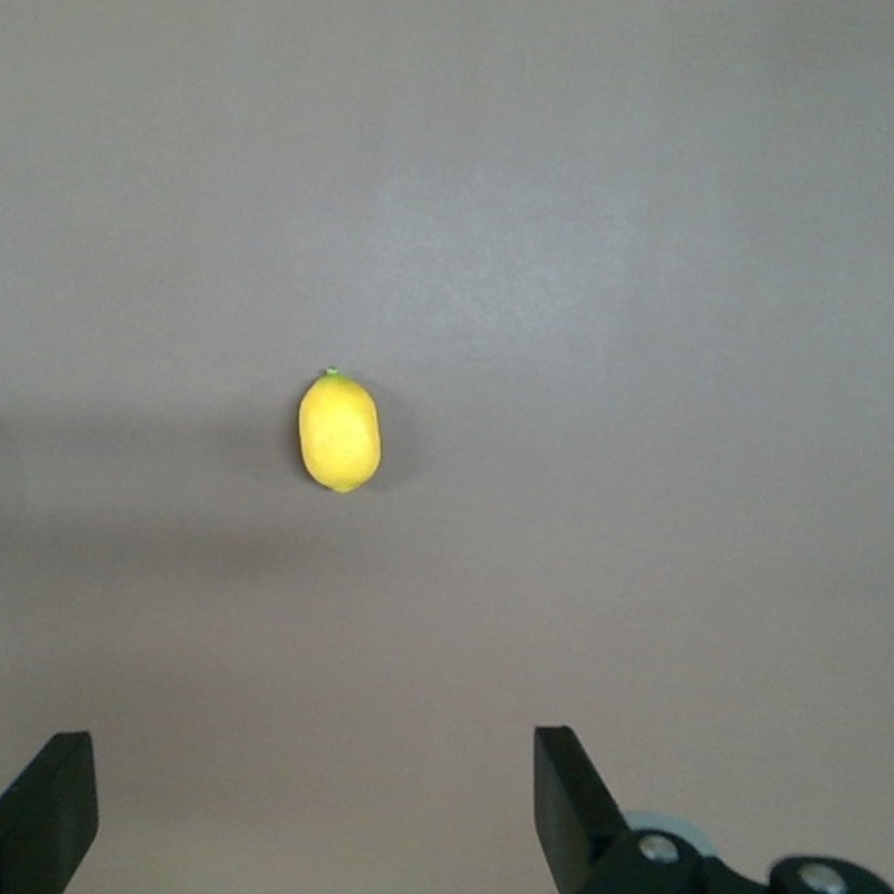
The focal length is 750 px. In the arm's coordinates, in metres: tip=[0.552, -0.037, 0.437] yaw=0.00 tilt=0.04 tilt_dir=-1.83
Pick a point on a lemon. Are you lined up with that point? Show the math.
Lemon: pixel (340, 431)
Going straight down, the gripper lands at: (350, 465)
Error right in the image ≈ -0.007 m
Error up in the image ≈ 0.024 m
Image right, in the arm's axes = (cos(yaw), sin(yaw)) = (cos(0.00), sin(0.00)) = (1.000, 0.000)
Image up, in the arm's axes = (-sin(yaw), cos(yaw)) = (0.000, 1.000)
Move = error right × image right + error up × image up = -0.007 × (1.000, 0.000) + 0.024 × (0.000, 1.000) = (-0.007, 0.024) m
Target = tip + move = (0.552, -0.037) + (-0.007, 0.024) = (0.545, -0.013) m
Length of the move = √((-0.007)² + 0.024²) = 0.025 m
Lined up (within 0.02 m)? 0.025 ≥ 0.02, so no
